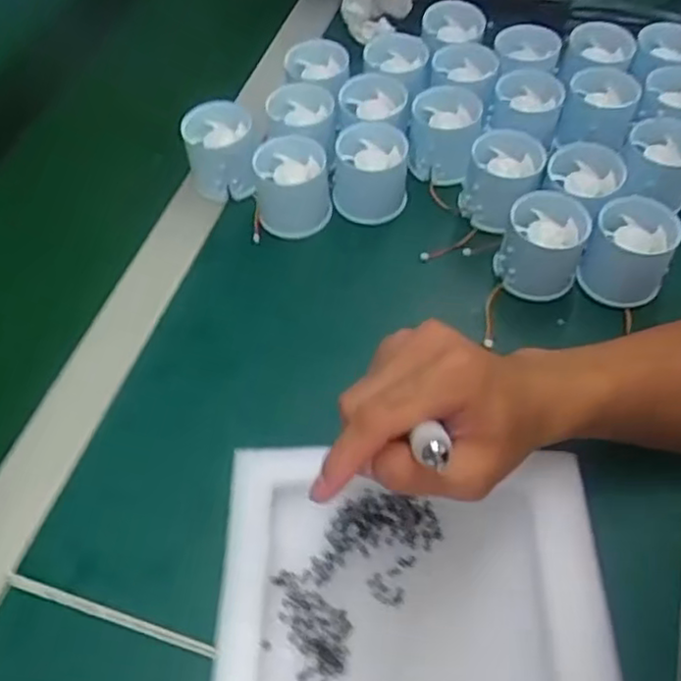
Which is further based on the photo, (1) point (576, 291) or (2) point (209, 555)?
(1) point (576, 291)

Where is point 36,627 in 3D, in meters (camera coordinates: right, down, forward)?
(-0.159, 0.151, 0.367)

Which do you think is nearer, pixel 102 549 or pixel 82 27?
pixel 102 549

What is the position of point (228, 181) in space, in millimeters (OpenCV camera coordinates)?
(-83, -117, 516)

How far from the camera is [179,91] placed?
118.1 centimetres

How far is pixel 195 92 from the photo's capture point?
1.192m

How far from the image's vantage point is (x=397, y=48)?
0.553 m

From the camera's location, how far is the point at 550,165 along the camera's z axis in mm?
475

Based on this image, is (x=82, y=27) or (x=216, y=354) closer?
(x=216, y=354)

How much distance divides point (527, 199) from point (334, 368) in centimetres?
16.8

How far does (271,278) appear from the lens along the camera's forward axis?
49.5cm

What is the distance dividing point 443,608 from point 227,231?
0.298 m

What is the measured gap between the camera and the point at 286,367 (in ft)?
1.524

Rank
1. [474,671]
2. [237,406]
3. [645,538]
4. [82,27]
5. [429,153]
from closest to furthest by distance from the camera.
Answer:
[474,671]
[645,538]
[237,406]
[429,153]
[82,27]

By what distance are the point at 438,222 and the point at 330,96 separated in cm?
12.3

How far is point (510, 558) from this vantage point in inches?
14.23

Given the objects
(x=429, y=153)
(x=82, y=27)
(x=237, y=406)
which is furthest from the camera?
(x=82, y=27)

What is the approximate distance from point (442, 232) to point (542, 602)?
0.868 ft

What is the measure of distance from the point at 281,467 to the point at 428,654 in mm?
120

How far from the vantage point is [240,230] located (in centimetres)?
51.4

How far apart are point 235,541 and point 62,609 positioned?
99 millimetres

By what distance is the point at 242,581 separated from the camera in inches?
14.29

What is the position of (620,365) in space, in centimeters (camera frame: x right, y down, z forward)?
(14.6, 1.3, 36.4)
